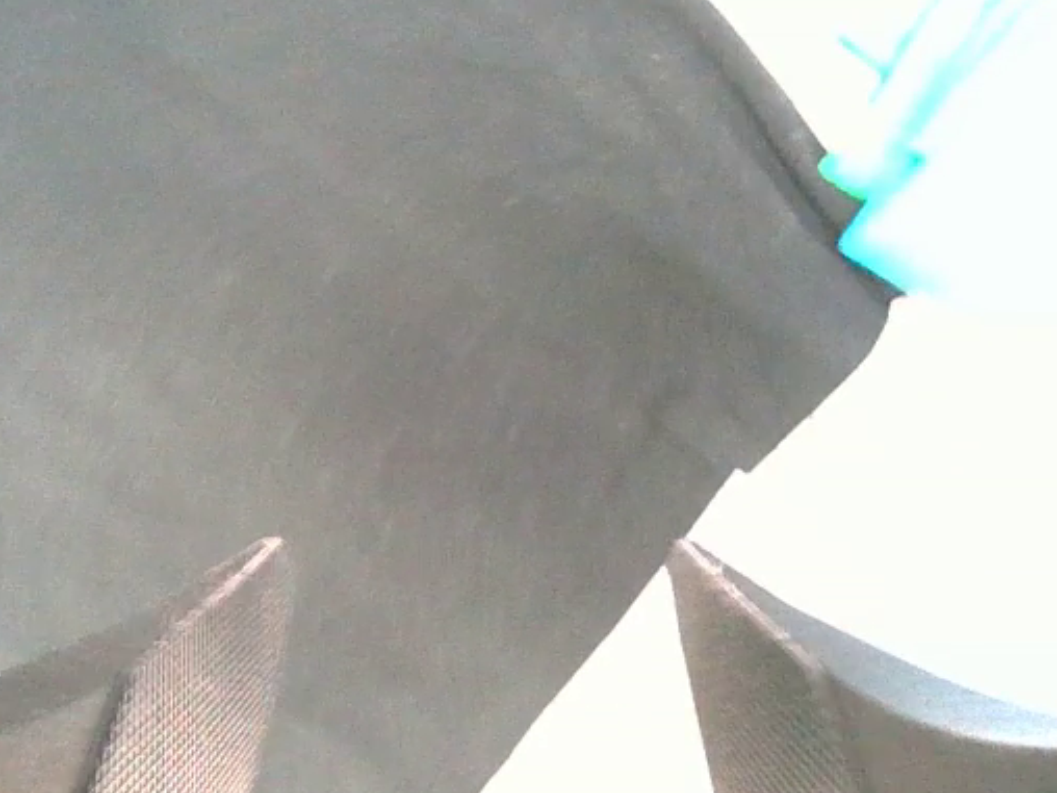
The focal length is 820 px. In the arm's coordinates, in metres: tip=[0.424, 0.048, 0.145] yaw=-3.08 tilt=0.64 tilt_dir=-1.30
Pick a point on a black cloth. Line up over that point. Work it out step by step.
Black cloth: at (413, 259)
Spot straight below the gripper: (546, 411)
Offset right in the picture ~ -0.045 m
Offset up in the picture ~ 0.050 m
Picture right, in the arm's axes = (cos(yaw), sin(yaw)) = (cos(-3.08), sin(-3.08)) = (-0.998, -0.062)
Picture up, in the arm's axes = (-sin(yaw), cos(yaw)) = (0.062, -0.998)
Move = offset right * picture right + offset up * picture up = -0.045 * (-0.998, -0.062) + 0.050 * (0.062, -0.998) = (0.048, -0.047) m
Target = tip + move = (0.424, 0.048) + (0.048, -0.047) = (0.472, 0.001) m
Length of the move = sqrt(0.048**2 + (-0.047)**2) = 0.067 m
Lined up before moving (within 0.02 m)? 0.067 >= 0.02, so no
